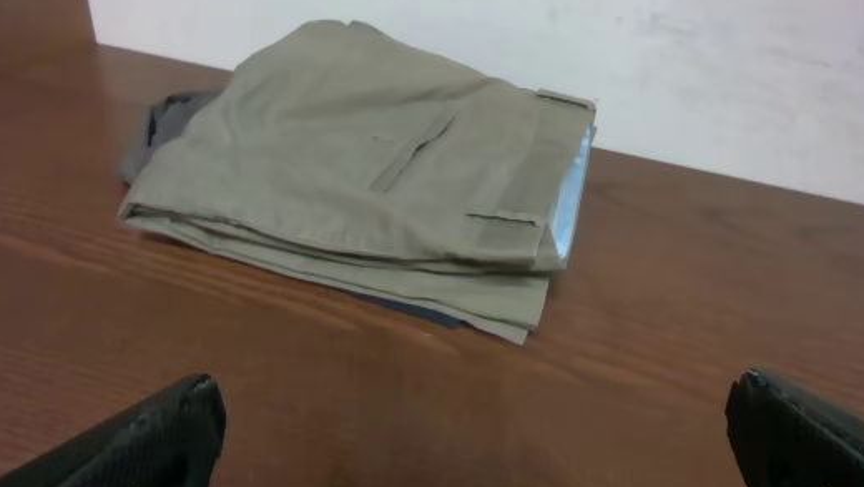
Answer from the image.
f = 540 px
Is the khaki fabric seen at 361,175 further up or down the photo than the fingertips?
up

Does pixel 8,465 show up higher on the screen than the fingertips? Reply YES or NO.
NO

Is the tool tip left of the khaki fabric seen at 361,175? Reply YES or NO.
NO

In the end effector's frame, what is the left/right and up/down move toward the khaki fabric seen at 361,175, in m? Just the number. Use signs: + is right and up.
[-0.077, -0.066]

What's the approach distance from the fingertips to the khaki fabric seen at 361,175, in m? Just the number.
0.265

